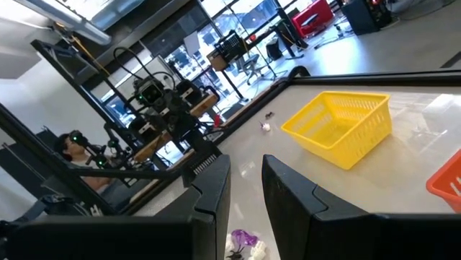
finger-to-orange basket at (444, 183) gap: 17 centimeters
remaining fingertip advance to the yellow basket at (338, 127): 29 centimeters
the yellow basket at (338, 127) lateral side vs the fingertips: Right
